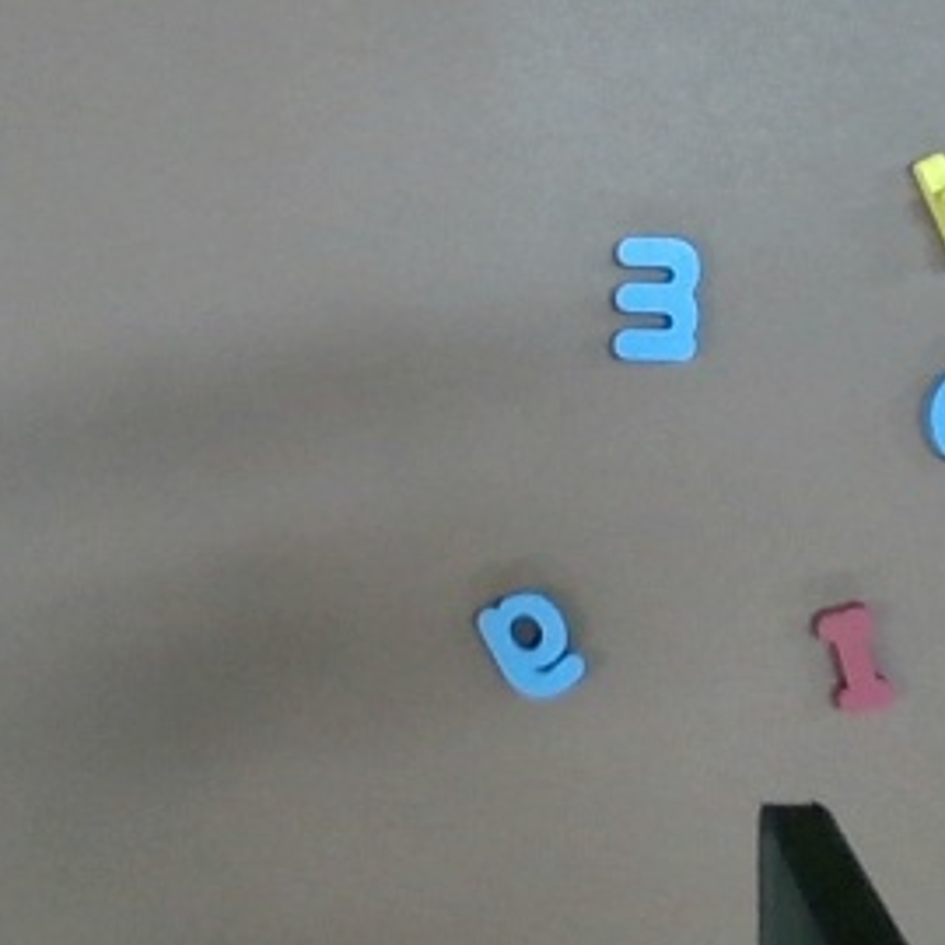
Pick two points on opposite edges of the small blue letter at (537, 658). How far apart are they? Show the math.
True span ≈ 3.3 cm
Opposite edges: (507, 597), (556, 694)
Span in the image = sqrt((556 - 507)^2 + (694 - 597)^2) = 109 px
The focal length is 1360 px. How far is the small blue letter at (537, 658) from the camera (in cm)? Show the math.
Depth = focal length * true span / span in the image = 1360 * 3.3 / 109 = 41.2 cm
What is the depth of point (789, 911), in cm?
13.4
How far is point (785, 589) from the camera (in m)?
0.41
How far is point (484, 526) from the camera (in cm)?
41.4
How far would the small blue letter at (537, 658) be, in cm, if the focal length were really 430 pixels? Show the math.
Depth = focal length * true span / span in the image = 430 * 3.3 / 109 = 13.0 cm
